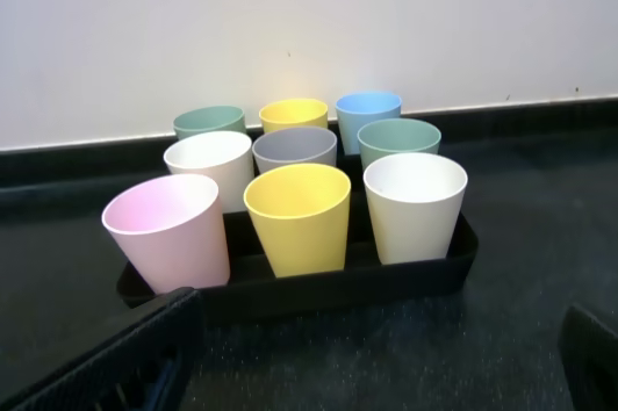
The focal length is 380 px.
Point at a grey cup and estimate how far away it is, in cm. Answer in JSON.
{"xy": [294, 149], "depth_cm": 36.9}
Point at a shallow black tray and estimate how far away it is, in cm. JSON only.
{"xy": [346, 282], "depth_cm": 26.4}
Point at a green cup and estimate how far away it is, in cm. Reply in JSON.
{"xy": [399, 141], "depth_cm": 37.4}
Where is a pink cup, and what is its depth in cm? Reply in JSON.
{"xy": [167, 230], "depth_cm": 23.2}
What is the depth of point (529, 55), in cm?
48.3
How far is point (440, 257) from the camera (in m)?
0.281
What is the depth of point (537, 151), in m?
0.500
